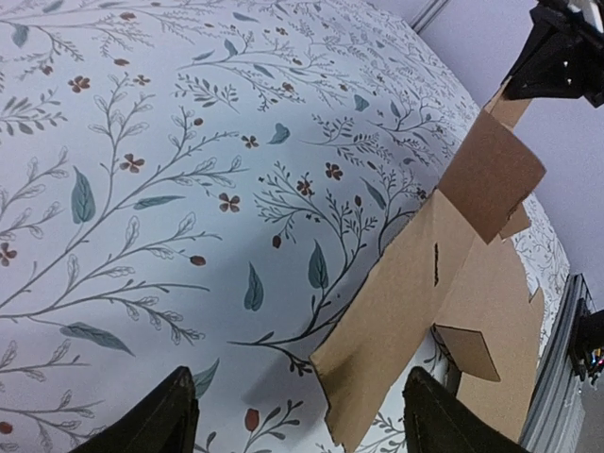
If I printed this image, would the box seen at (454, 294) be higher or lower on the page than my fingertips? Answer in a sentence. The box seen at (454, 294) is higher in the image.
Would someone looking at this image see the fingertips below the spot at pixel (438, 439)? No.
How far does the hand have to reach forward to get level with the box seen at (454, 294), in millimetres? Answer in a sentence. Along where the gripper points, the separation between its tips and the box seen at (454, 294) is 120 mm.
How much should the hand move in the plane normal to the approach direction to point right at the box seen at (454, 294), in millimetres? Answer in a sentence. The sideways and vertical offset from the gripper's axis to the box seen at (454, 294) is 120 mm right and 60 mm down.
